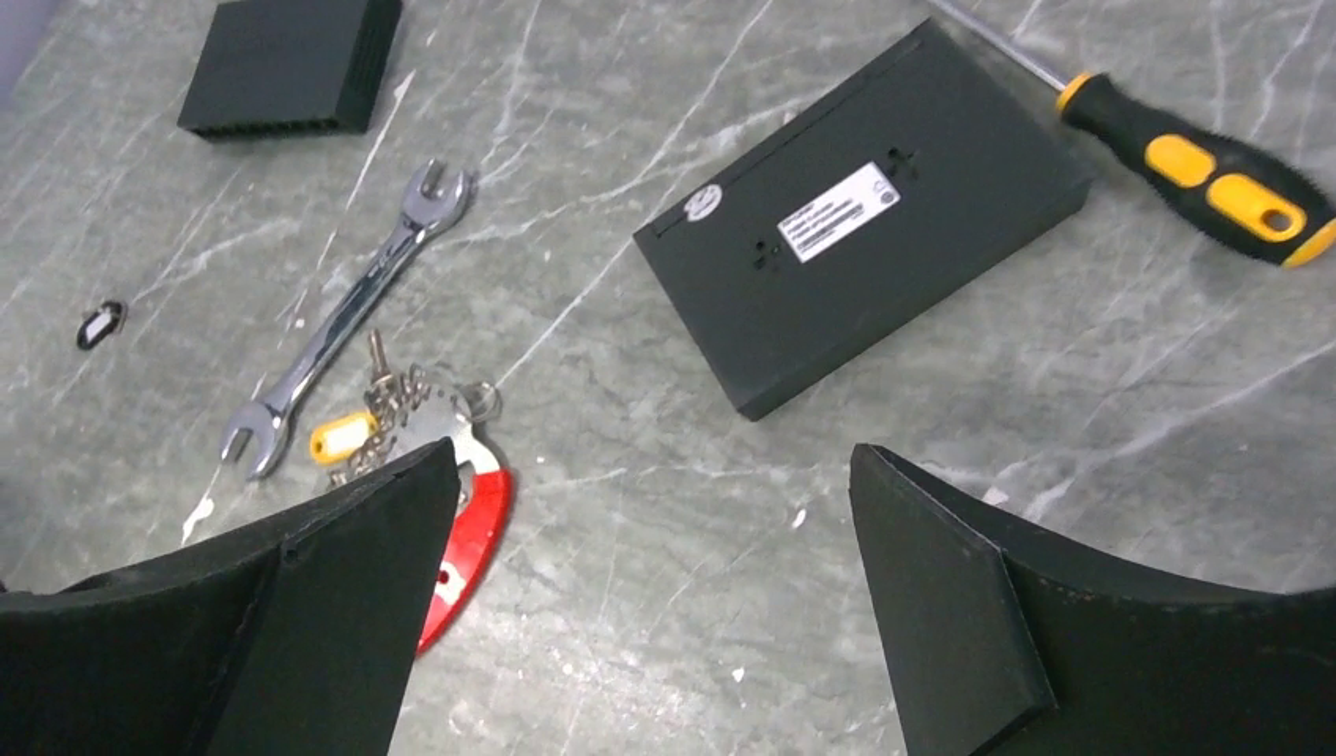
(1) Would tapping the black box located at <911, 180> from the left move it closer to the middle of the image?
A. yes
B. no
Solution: B
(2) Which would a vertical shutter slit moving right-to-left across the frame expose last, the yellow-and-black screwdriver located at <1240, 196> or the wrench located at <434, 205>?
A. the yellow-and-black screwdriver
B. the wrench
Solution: B
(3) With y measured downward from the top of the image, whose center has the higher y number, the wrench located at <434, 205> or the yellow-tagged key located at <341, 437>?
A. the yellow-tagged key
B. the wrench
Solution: A
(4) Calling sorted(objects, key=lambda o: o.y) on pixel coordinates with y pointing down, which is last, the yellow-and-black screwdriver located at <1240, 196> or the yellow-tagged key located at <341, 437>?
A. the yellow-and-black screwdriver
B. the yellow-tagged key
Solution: B
